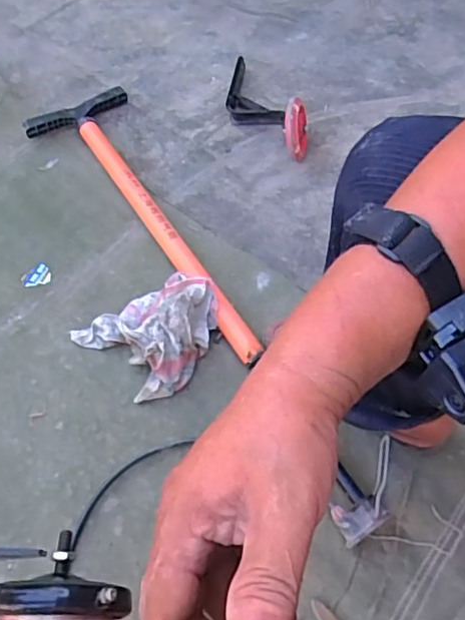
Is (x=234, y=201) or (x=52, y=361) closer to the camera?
(x=52, y=361)

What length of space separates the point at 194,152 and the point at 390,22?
54.3 cm

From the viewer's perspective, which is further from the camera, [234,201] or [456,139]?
[234,201]

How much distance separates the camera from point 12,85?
108.0 cm

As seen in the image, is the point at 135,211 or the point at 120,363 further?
the point at 135,211

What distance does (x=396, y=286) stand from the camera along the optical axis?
282mm

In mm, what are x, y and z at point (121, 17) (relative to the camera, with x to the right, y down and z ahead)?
(-247, -652, 1181)

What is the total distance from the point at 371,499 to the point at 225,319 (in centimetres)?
28.0

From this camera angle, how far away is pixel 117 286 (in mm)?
866

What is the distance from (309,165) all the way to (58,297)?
0.476 meters

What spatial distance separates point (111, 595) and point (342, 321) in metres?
0.235

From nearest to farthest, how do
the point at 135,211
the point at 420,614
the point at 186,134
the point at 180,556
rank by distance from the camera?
the point at 180,556 → the point at 420,614 → the point at 135,211 → the point at 186,134

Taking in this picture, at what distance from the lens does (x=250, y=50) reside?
112.6cm

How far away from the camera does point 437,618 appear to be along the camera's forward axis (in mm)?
685

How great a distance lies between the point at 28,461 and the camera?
0.742m

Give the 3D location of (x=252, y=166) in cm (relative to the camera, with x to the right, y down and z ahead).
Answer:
(3.4, -25.2, 97.1)

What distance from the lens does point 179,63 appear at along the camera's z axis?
3.649 ft

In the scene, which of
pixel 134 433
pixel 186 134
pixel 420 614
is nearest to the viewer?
pixel 420 614

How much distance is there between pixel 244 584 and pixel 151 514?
1.729 ft

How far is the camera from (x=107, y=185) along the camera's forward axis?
92.6 centimetres

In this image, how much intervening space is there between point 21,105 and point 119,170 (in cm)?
29.1

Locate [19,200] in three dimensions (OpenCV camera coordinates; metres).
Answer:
(-0.365, -0.187, 0.938)

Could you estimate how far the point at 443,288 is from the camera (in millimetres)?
285
